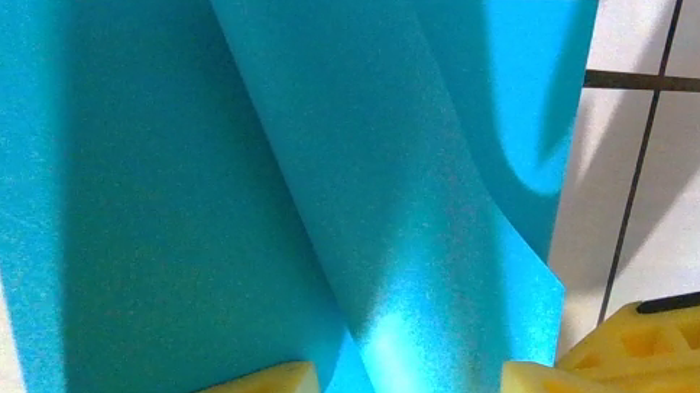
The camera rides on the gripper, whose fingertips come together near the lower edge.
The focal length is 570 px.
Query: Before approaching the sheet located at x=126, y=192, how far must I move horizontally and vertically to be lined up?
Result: Left 3.2 centimeters, then up 4.2 centimeters
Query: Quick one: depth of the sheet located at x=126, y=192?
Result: 6.5 centimeters
